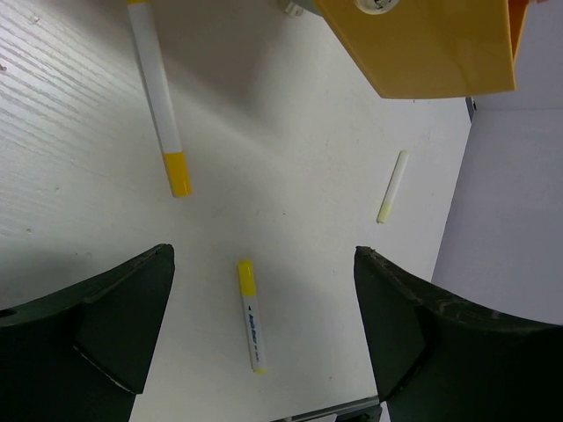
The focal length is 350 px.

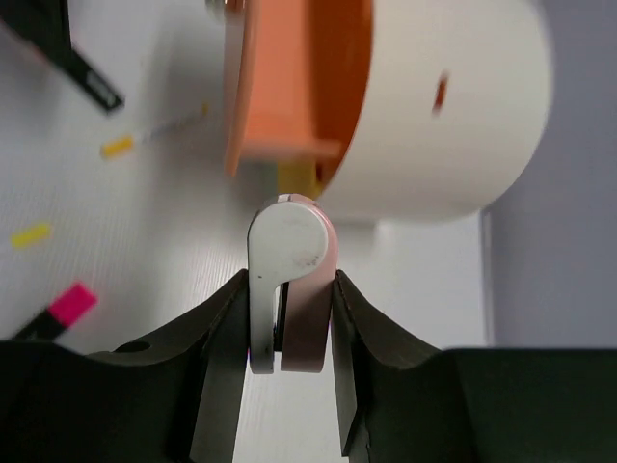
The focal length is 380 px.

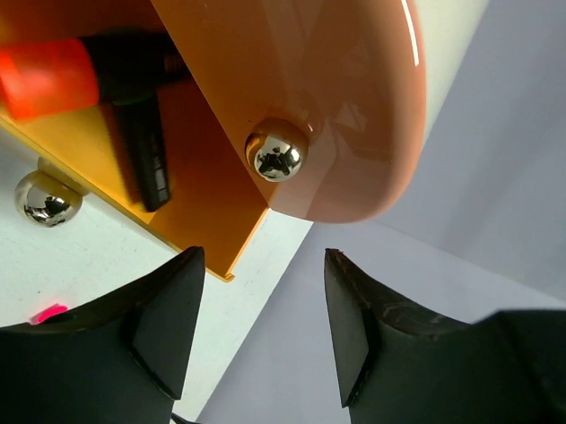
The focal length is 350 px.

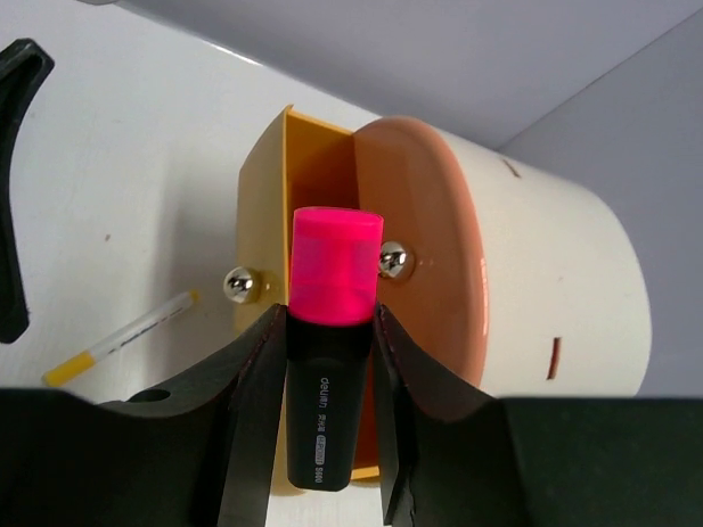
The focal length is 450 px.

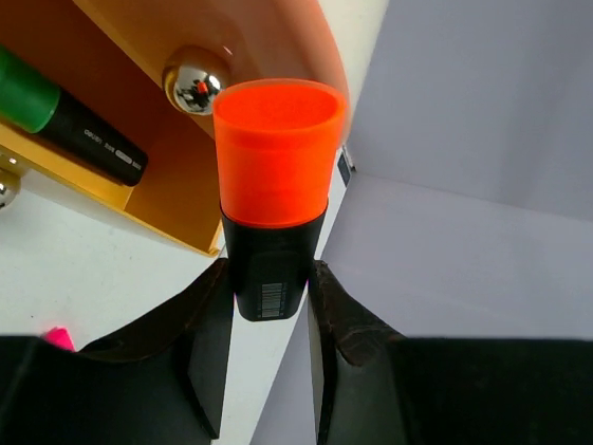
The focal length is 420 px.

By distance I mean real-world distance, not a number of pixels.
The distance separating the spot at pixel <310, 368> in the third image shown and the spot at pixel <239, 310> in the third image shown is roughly 25 cm.
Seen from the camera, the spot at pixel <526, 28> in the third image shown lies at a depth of 42 cm.
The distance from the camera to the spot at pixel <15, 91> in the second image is 37 cm.
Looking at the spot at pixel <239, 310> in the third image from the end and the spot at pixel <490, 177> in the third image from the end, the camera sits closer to the spot at pixel <490, 177> in the third image from the end.
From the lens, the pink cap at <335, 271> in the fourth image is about 13 cm away.
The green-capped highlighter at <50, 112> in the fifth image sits 19 cm from the camera.
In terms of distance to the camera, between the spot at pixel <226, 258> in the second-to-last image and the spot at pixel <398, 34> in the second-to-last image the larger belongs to the spot at pixel <398, 34> in the second-to-last image.
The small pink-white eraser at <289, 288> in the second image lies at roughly 13 cm from the camera.
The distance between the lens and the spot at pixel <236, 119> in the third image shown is 13 cm.
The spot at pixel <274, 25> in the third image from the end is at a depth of 9 cm.
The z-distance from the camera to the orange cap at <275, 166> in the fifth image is 9 cm.
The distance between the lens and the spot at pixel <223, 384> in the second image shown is 10 cm.
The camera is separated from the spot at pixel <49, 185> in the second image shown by 36 cm.
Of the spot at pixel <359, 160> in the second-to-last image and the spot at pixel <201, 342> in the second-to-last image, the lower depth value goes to the spot at pixel <359, 160> in the second-to-last image.
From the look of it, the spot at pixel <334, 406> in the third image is 80 cm from the camera.
